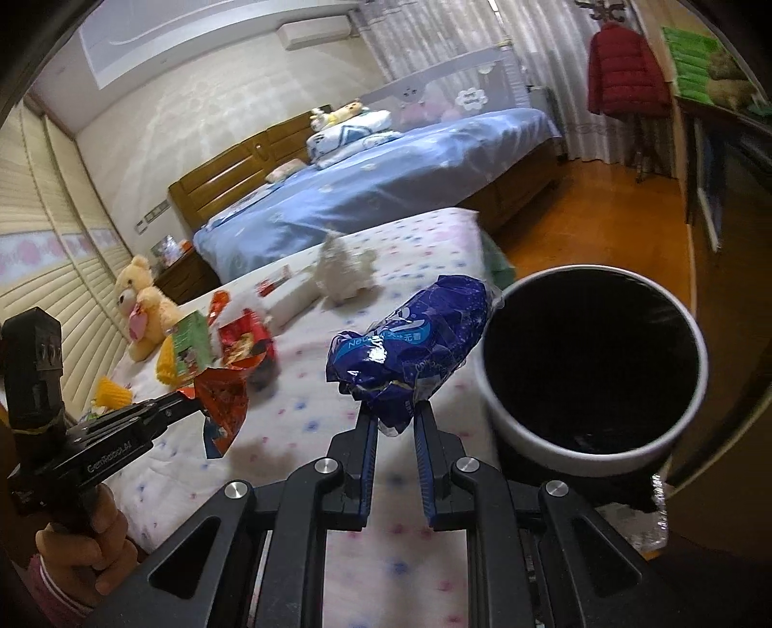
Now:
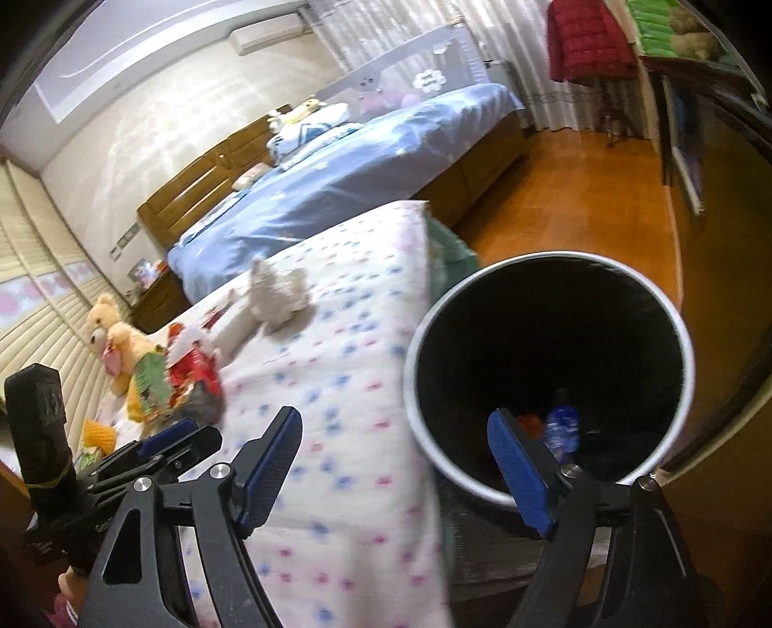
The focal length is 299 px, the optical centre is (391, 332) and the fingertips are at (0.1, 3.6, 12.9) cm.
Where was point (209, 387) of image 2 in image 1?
[267, 350]
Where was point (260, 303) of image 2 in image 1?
[326, 278]
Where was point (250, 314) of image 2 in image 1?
[312, 288]
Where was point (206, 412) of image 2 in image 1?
[255, 375]
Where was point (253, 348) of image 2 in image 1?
[313, 319]
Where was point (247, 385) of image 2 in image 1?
[308, 351]
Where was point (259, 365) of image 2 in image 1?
[323, 334]
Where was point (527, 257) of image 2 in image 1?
[574, 267]
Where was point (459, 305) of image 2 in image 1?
[515, 301]
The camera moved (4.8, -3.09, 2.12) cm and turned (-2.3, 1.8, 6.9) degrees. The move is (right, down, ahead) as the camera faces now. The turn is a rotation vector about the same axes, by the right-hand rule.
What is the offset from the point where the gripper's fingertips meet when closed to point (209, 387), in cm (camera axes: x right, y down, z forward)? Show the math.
Same point in image 1: (267, 350)
Lens distortion: too large to triangulate
Estimated depth ≈ 24.4 cm
Right of the camera ≈ -17.4 cm
Down from the camera ≈ 5.2 cm
From the fingertips = (right, down, depth) − fingertips = (-17.4, 5.2, 24.4) − (0.1, 3.6, 12.9) = (-17.5, 1.6, 11.5) cm
Between the fingers? no
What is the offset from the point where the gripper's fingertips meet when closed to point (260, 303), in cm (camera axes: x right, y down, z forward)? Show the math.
Same point in image 1: (326, 278)
Lens distortion: too large to triangulate
Estimated depth ≈ 27.6 cm
Right of the camera ≈ -13.1 cm
Down from the camera ≈ -2.9 cm
From the fingertips = (right, down, depth) − fingertips = (-13.1, -2.9, 27.6) − (0.1, 3.6, 12.9) = (-13.2, -6.5, 14.7) cm
Between the fingers? no
